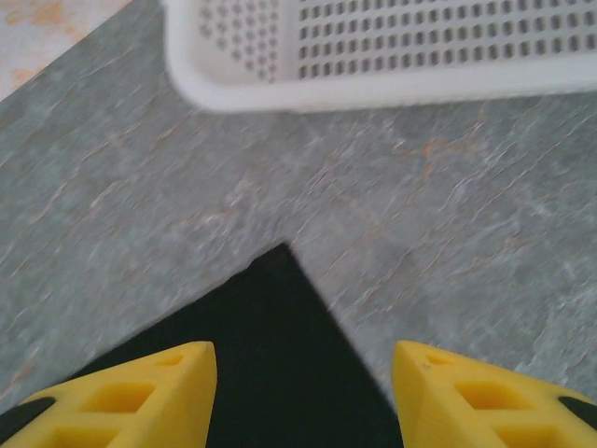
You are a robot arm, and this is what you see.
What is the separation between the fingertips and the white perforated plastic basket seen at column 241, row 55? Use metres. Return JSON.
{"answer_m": 0.199}
